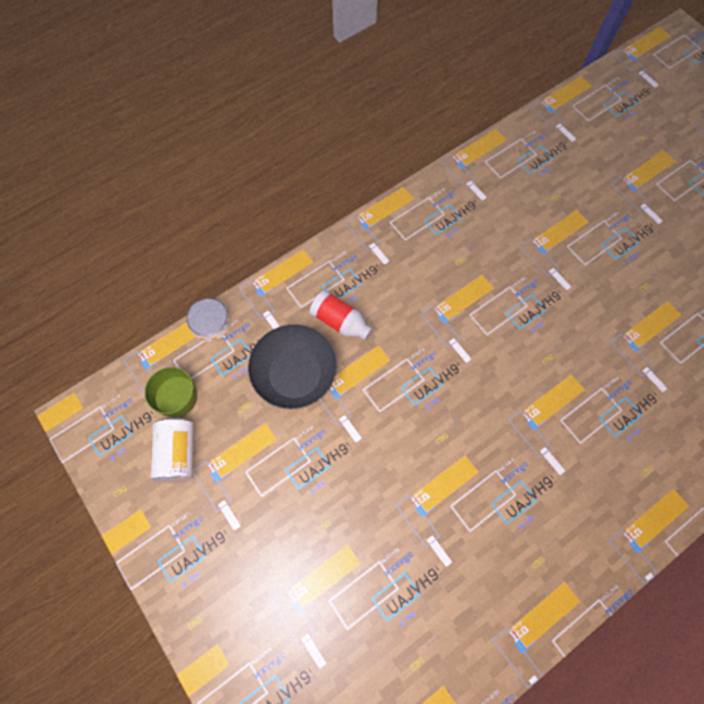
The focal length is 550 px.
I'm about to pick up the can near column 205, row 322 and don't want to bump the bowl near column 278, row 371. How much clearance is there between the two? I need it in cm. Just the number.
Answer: 8.3
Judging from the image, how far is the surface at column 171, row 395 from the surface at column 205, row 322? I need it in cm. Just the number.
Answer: 16.0
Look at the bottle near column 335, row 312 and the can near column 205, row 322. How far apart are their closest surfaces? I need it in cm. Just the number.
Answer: 16.6
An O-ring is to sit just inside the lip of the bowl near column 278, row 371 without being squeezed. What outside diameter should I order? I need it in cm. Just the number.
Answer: 17.0
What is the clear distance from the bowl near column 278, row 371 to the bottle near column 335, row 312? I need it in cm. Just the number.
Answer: 3.1
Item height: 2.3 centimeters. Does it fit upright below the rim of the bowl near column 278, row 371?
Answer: yep
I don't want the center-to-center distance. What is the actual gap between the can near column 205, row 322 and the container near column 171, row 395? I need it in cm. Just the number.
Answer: 8.2
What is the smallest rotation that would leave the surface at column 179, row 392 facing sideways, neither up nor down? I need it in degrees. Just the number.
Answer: 90
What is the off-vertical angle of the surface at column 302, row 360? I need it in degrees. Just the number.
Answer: 90
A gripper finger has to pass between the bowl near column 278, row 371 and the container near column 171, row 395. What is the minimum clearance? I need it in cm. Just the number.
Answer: 10.6
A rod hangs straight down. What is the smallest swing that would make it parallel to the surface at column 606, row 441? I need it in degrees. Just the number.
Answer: 90
